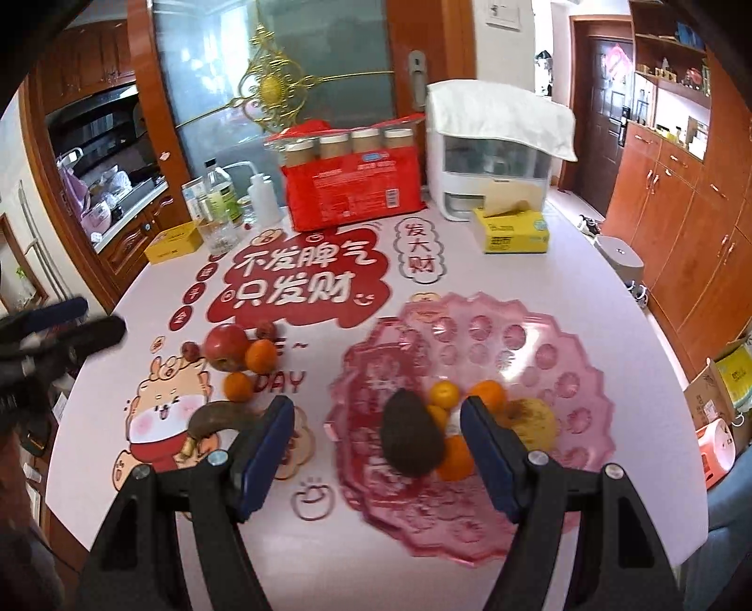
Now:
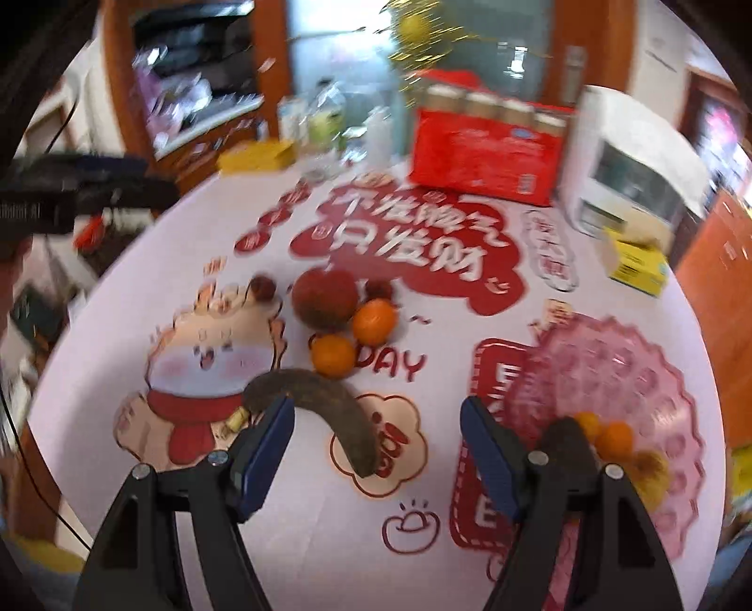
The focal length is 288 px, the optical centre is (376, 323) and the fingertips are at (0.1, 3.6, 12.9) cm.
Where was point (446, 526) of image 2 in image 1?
[339, 494]
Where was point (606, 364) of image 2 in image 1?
[460, 335]
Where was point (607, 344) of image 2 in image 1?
[455, 318]
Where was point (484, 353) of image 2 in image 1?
[351, 357]
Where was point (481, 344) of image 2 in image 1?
[349, 350]
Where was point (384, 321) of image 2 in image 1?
[263, 354]
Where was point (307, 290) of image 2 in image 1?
[211, 346]
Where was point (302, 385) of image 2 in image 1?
[220, 412]
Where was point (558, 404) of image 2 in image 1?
[418, 381]
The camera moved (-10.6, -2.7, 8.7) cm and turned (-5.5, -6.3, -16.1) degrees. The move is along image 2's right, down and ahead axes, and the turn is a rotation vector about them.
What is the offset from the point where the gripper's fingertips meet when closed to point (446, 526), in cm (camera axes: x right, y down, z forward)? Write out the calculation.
In image 1: (339, 494)
Lens distortion: too large to triangulate
Depth by eye ≈ 18.0 cm
Right of the camera ≈ 5.5 cm
Down from the camera ≈ 15.9 cm
Offset = (right, down, depth) − fingertips = (5.5, 15.9, 18.0) − (0.1, 3.6, 12.9) = (5.4, 12.3, 5.1) cm
If I closed now, would that point be between the fingertips? no
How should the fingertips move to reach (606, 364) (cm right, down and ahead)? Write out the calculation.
In image 1: (460, 335)
Lens distortion: too large to triangulate
Depth by eye ≈ 22.1 cm
Right of the camera ≈ 23.3 cm
Down from the camera ≈ 4.2 cm
Offset = (right, down, depth) − fingertips = (23.3, 4.2, 22.1) − (0.1, 3.6, 12.9) = (23.2, 0.6, 9.2) cm
If I closed now, would that point be between the fingertips? no
